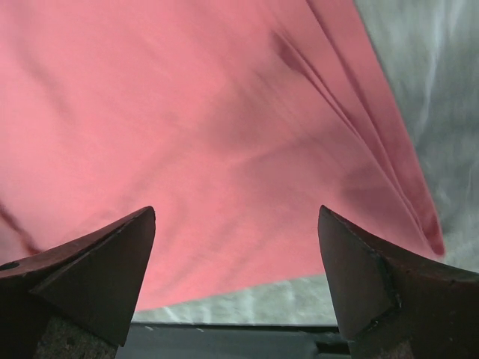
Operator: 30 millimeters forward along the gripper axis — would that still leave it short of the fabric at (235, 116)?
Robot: yes
